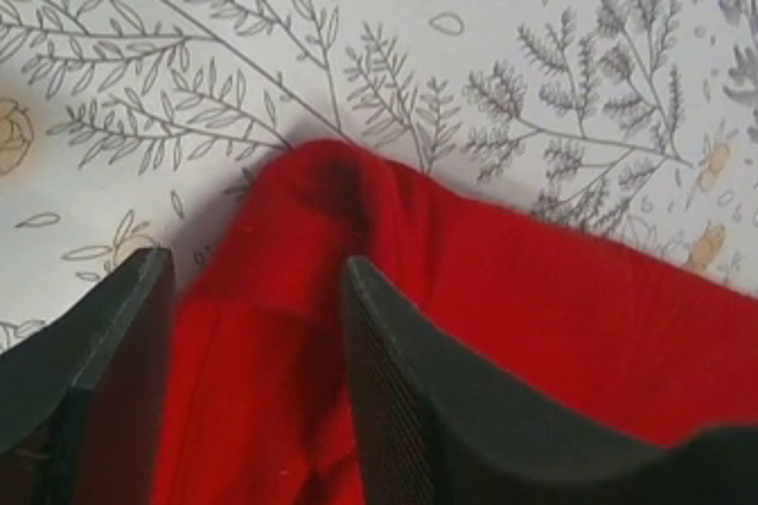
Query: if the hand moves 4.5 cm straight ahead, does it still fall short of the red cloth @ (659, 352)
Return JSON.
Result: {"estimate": true}
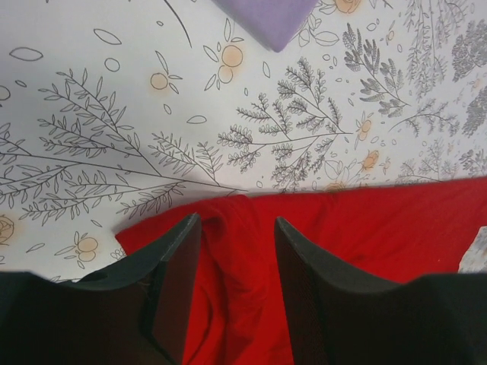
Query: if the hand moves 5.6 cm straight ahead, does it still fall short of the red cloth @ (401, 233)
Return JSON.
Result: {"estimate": true}
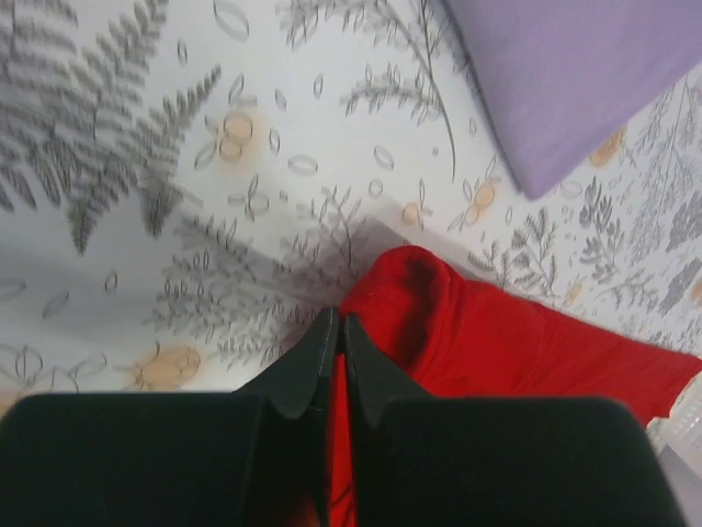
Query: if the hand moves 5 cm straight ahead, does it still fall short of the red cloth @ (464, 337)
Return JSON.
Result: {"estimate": false}
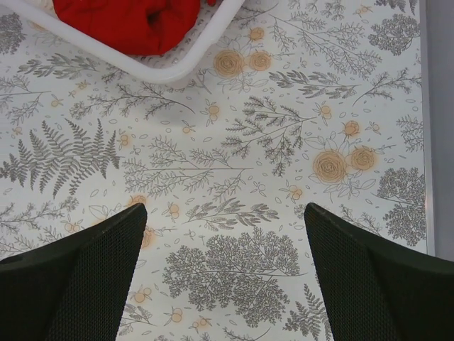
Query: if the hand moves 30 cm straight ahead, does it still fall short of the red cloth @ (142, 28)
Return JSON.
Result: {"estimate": false}
